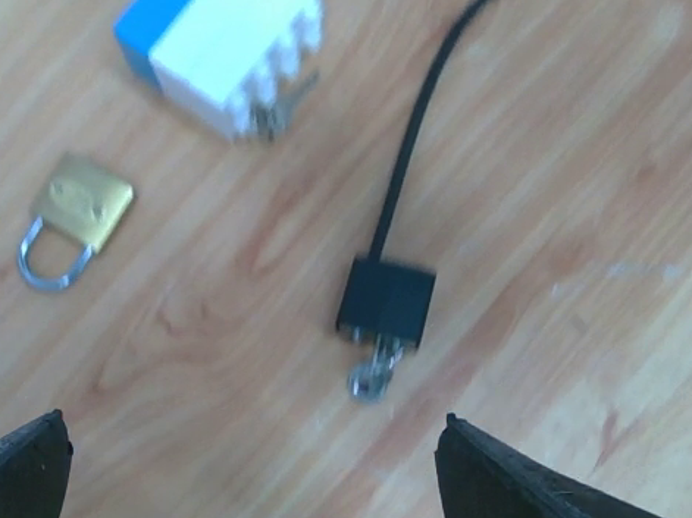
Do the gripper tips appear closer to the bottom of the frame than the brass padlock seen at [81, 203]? yes
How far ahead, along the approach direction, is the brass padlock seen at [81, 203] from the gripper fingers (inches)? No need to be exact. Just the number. 5
